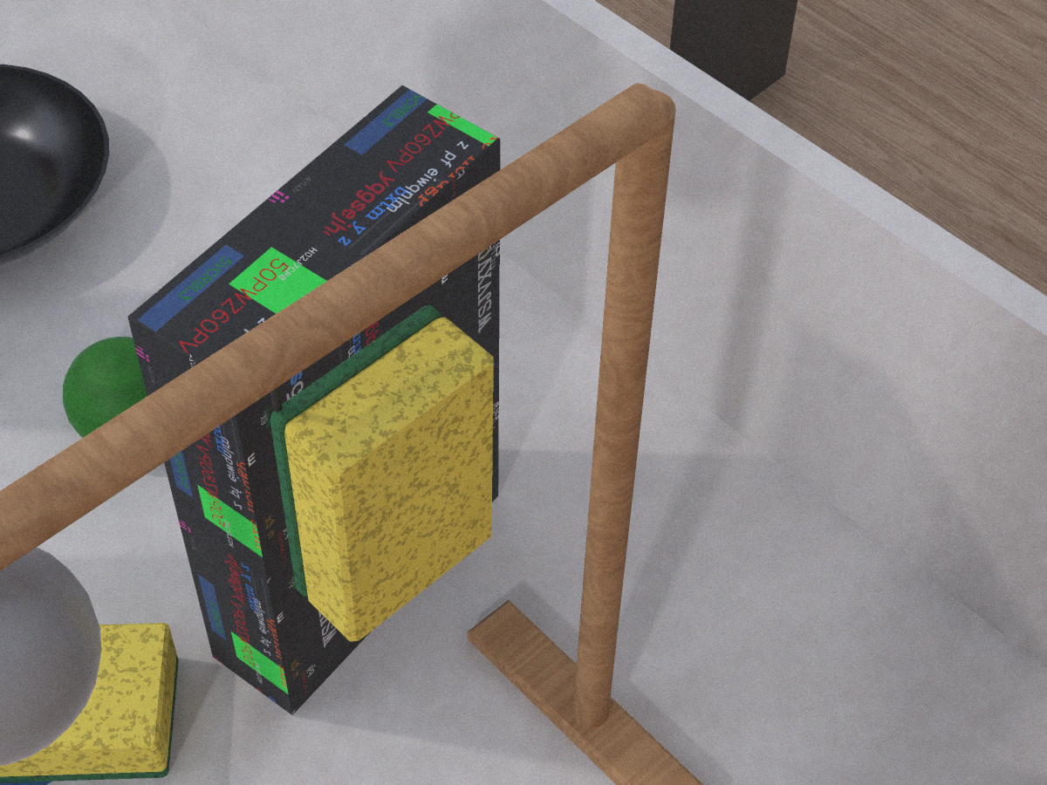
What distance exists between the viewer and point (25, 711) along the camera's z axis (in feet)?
1.612

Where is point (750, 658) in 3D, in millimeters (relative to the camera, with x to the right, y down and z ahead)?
(123, 144, 962)

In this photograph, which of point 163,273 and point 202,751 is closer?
point 202,751

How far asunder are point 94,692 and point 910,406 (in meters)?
0.441

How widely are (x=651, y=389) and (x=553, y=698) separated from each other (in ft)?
0.734

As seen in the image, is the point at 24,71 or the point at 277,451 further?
the point at 24,71

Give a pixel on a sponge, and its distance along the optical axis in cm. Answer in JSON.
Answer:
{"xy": [387, 470], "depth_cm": 55.1}

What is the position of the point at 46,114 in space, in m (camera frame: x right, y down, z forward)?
(-0.316, -0.184, 1.180)

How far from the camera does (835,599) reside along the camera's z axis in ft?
3.231

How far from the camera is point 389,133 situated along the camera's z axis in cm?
79.9

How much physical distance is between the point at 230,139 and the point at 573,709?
48.9 centimetres

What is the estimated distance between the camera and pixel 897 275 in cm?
86.5

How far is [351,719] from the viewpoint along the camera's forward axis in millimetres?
936

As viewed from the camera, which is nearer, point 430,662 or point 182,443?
point 182,443

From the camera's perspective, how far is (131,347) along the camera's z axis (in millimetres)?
1005

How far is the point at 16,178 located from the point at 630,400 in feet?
2.020

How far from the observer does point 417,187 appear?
77.9cm

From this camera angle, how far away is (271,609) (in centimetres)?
85.0
